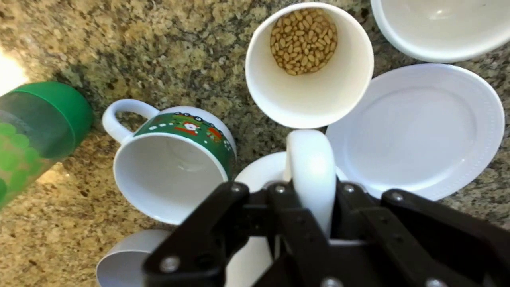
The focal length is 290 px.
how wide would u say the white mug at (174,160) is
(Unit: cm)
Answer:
roughly 11.5 cm
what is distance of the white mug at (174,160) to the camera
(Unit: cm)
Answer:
It's roughly 35.8 cm from the lens.
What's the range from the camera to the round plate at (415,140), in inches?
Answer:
It's roughly 13.2 in from the lens.
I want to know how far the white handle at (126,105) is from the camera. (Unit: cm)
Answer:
Estimated at 30.8 cm.
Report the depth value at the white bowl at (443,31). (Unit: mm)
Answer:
It's roughly 250 mm from the lens.
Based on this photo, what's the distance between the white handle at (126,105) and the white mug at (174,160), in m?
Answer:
roughly 0.087 m
